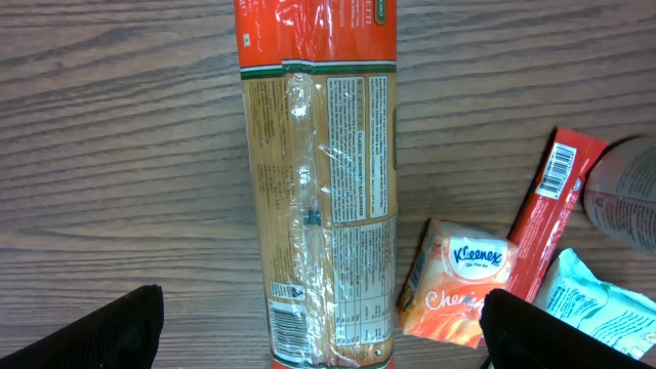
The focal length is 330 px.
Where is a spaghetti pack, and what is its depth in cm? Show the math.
Location: (323, 185)
Edge pixels: (254, 184), (396, 184)
Span in pixels = 396 - 254 = 142 px
Actual span: about 7.9 cm
Depth = focal length * actual span / span in pixels = 330 * 7.9 / 142 = 18.4 cm
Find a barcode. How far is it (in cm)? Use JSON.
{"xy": [289, 318], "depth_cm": 20.2}
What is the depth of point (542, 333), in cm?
6.9
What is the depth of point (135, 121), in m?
0.198
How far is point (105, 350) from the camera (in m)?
0.071
